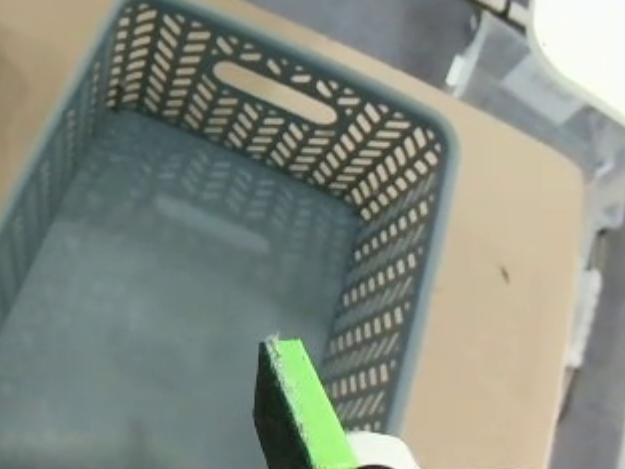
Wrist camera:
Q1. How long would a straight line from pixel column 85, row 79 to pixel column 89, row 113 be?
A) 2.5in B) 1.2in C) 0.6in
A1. A)

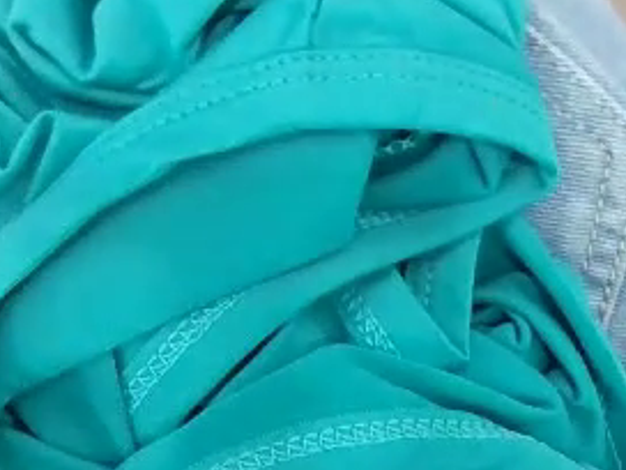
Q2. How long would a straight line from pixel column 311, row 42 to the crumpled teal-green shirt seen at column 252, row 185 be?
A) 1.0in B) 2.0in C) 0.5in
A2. A)

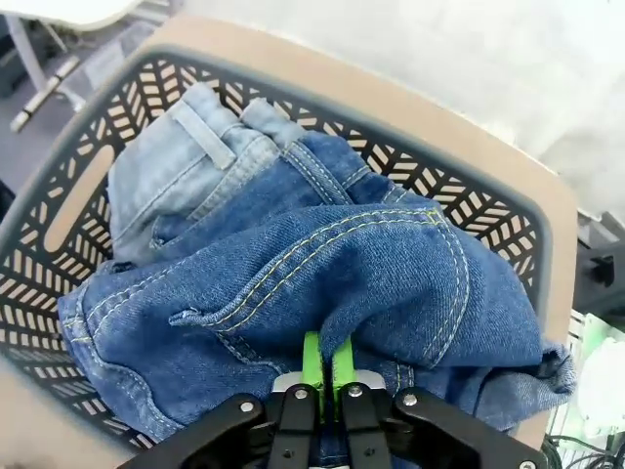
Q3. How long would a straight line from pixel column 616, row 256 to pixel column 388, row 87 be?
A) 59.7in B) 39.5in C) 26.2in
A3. A)

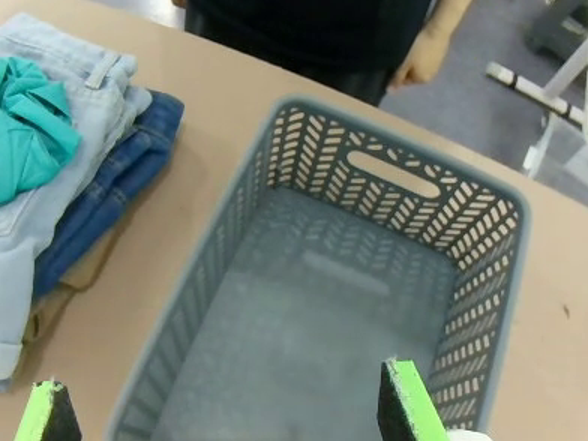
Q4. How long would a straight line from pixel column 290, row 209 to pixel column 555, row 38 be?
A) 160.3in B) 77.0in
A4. B)

